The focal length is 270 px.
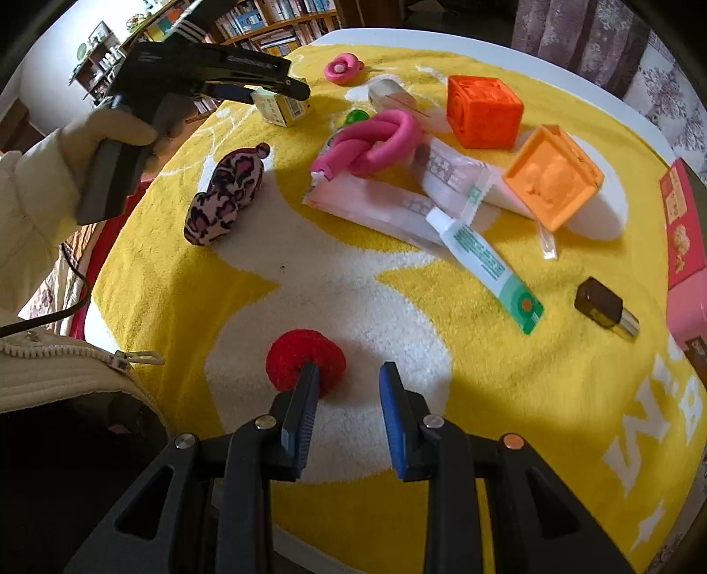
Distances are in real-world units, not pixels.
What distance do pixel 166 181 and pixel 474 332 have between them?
1.227ft

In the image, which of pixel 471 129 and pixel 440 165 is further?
pixel 471 129

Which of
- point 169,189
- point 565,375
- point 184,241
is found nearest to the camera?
point 565,375

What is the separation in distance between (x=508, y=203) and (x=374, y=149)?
9.9cm

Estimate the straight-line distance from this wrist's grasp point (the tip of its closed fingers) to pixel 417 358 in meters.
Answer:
0.042

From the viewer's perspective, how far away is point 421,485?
0.125 meters

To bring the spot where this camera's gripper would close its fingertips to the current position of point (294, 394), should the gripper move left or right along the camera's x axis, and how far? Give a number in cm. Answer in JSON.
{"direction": "left", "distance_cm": 2.1}

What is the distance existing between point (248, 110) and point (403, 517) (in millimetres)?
444

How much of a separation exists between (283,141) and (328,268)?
0.162 m

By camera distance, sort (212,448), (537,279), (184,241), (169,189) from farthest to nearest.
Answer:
(169,189), (184,241), (537,279), (212,448)

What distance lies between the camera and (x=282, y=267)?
18.4 centimetres

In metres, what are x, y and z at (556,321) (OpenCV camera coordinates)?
(0.130, 0.010, 0.135)

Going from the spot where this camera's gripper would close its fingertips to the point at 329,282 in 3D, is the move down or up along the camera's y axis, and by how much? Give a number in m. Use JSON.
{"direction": "up", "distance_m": 0.051}

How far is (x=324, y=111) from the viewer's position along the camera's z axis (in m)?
0.240

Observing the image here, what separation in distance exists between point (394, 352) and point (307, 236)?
101 mm

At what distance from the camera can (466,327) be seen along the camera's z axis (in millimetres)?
147

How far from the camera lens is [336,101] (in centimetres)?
24.3

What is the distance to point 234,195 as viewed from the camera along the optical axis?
0.186m

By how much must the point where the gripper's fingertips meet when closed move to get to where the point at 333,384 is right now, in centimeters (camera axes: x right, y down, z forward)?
(-0.9, 0.5, 1.0)

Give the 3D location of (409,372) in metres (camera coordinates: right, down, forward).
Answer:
(0.033, 0.037, 0.146)

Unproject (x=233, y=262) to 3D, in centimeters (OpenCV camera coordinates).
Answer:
(-8.9, -3.3, 19.5)

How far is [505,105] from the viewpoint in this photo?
0.466 ft

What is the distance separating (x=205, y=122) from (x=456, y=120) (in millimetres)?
344

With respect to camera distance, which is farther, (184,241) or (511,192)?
(184,241)

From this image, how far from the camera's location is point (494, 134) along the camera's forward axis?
17.2 centimetres

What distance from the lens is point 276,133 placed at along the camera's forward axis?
9.50 inches

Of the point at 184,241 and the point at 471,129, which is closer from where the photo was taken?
the point at 471,129
